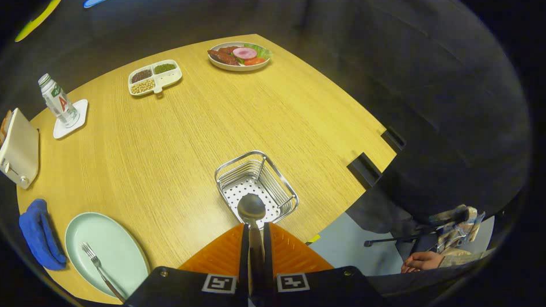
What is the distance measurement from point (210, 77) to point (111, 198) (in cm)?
42.3

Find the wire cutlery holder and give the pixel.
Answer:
(282, 179)

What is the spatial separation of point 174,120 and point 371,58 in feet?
2.44

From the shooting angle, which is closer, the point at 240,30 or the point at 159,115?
the point at 159,115

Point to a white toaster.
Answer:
(19, 149)

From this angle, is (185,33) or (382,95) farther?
(382,95)

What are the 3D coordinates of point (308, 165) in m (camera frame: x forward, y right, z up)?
(0.354, 0.068, -0.026)

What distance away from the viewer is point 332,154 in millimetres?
378

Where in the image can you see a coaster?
[82, 110]

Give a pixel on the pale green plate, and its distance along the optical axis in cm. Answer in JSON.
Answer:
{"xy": [115, 245], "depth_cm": 18.5}

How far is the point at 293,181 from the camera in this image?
1.076 ft

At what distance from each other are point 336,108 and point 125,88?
23.88 inches

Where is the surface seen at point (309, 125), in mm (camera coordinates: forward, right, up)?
(418, 84, 74)

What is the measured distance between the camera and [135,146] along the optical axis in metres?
0.31

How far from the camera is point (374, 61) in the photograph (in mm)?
587

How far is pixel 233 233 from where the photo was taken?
0.401ft

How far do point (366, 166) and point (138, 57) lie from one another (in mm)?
810

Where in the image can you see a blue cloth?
(39, 234)

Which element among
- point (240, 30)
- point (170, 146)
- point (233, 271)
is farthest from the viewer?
point (240, 30)

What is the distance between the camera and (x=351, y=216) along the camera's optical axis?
109.8 centimetres

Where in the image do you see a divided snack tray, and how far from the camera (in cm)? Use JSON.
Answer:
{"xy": [155, 77], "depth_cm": 41.8}

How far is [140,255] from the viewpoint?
0.18 meters

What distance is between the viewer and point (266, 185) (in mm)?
310
